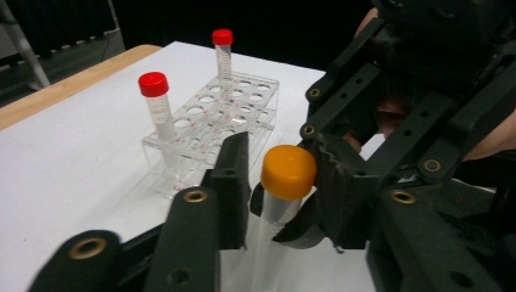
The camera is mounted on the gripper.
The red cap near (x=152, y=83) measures 0.8 inches across.
